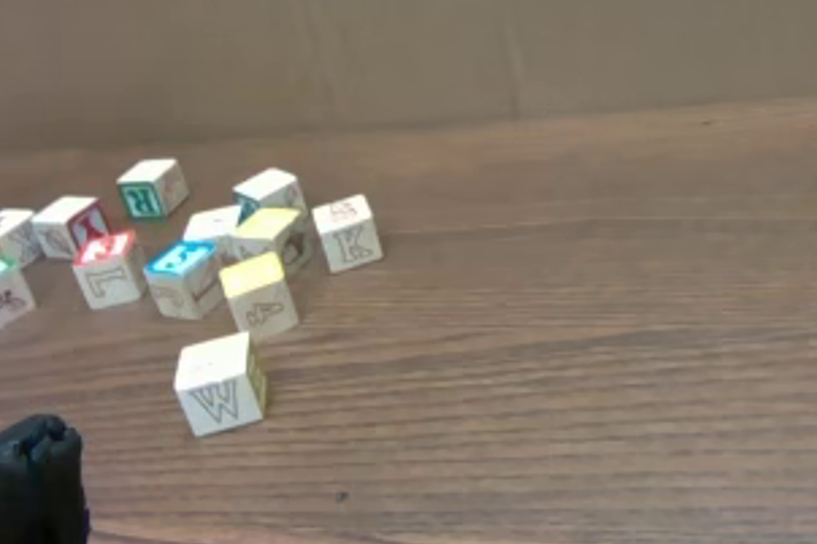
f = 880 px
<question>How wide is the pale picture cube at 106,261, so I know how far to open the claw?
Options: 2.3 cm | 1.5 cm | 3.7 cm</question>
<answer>3.7 cm</answer>
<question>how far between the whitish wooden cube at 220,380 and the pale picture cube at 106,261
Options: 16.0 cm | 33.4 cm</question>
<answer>16.0 cm</answer>
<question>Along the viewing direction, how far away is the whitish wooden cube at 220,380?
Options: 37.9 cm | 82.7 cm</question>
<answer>37.9 cm</answer>
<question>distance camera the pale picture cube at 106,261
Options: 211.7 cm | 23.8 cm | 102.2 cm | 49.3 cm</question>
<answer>49.3 cm</answer>
